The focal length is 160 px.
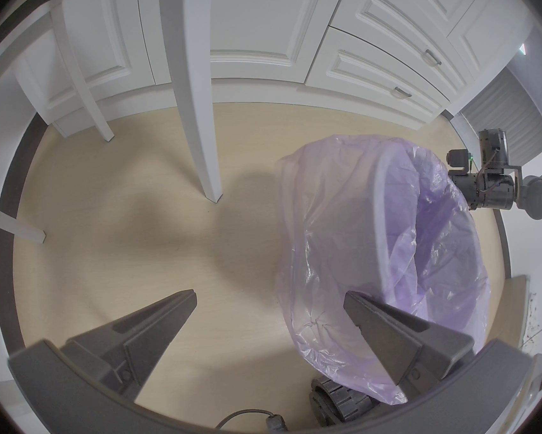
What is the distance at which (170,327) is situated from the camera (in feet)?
0.210

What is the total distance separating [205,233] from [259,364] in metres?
0.266

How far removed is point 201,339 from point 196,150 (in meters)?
0.302

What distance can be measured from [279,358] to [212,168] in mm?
347

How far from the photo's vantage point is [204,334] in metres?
0.241

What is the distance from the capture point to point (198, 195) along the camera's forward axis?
1.044ft

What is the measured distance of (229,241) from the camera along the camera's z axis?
0.996ft

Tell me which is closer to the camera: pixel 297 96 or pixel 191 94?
pixel 191 94

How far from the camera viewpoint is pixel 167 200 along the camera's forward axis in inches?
11.89

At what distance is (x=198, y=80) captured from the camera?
0.100 metres

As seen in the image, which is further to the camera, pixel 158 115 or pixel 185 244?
pixel 158 115

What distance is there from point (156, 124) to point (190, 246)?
348 millimetres

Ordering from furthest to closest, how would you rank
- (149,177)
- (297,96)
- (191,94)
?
(297,96) → (149,177) → (191,94)

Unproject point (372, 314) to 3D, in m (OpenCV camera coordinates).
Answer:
(0.048, 0.046, 0.064)

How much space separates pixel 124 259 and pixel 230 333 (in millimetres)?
244

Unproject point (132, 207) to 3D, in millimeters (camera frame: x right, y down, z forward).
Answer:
(-290, -19, 280)

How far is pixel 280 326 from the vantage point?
10.65 inches

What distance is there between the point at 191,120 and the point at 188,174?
21.8 centimetres

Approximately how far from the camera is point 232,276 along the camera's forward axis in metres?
0.285

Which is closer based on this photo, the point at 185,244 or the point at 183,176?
the point at 185,244

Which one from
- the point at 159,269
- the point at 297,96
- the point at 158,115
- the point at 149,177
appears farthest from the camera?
the point at 297,96

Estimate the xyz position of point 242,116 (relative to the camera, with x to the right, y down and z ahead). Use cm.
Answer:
(-7.9, -27.8, 41.0)

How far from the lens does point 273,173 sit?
1.214ft
